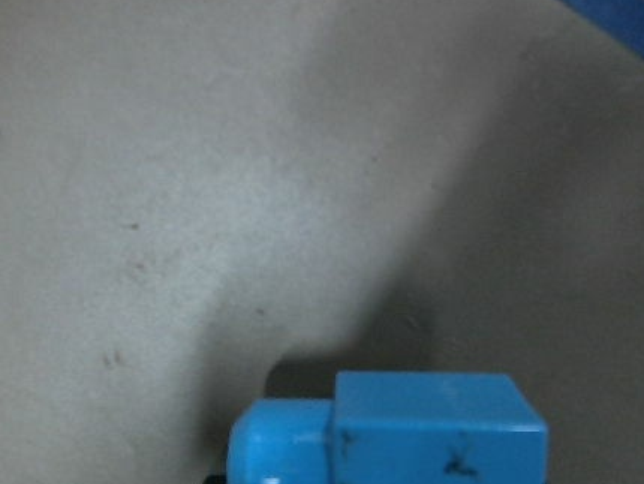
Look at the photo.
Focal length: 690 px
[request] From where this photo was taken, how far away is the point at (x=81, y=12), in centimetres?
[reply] It's 15.5 centimetres away.
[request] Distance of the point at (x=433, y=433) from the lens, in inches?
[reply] Looks like 4.7 inches.
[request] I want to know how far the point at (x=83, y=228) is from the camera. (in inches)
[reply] About 6.4 inches from the camera.
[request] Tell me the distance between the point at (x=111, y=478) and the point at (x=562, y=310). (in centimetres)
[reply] I'd say 11.7 centimetres.
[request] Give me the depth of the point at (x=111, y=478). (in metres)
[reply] Looks like 0.171 metres.
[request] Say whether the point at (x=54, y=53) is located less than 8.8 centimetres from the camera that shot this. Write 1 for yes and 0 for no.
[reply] 0
